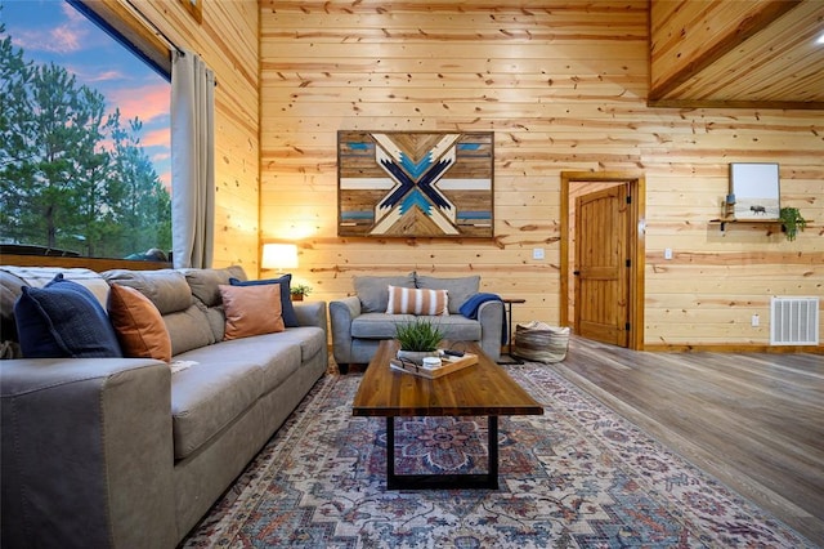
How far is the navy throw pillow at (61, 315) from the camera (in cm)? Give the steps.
Edges: (14, 315), (108, 315)
Physical size ≈ 30.1 cm
Size in pixels = 108 − 14 = 94 px
Focal length ≈ 370 px
Depth = focal length × physical size / size in pixels = 370 × 30.1 / 94 = 118.5 cm
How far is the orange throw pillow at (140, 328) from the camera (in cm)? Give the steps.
Edges: (111, 284), (169, 363)
Physical size ≈ 40.3 cm
Size in pixels = √((169 − 111)² + (363 − 284)²) = 98 px
Depth = focal length × physical size / size in pixels = 370 × 40.3 / 98 = 152.2 cm
